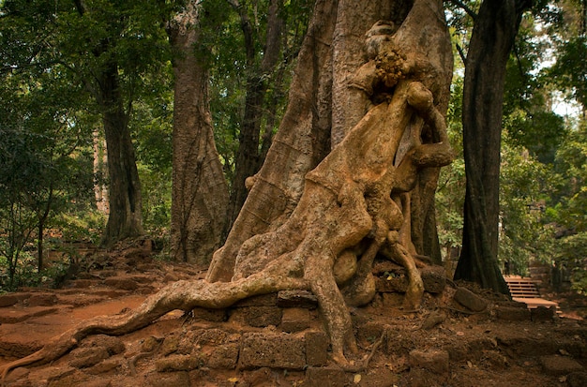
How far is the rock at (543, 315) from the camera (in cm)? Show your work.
Edges: (530, 314), (554, 314)
Physical size ≈ 21.1 cm
Size in pixels = 554 - 530 = 24 px
Focal length ≈ 470 px
Distance = focal length * physical size / size in pixels = 470 * 21.1 / 24 = 413.2 cm
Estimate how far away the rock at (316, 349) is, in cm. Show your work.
Edges: (316, 331), (316, 366)
Physical size ≈ 23.8 cm
Size in pixels = 366 - 331 = 35 px
Distance = focal length * physical size / size in pixels = 470 * 23.8 / 35 = 319.6 cm
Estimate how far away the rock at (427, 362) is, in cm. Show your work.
Edges: (409, 361), (449, 362)
Physical size ≈ 27.1 cm
Size in pixels = sqrt((449 - 409)^2 + (362 - 361)^2) = 40 px
Distance = focal length * physical size / size in pixels = 470 * 27.1 / 40 = 318.4 cm
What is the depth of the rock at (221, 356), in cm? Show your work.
Edges: (209, 356), (238, 356)
Physical size ≈ 20.5 cm
Size in pixels = 238 - 209 = 29 px
Distance = focal length * physical size / size in pixels = 470 * 20.5 / 29 = 332.2 cm
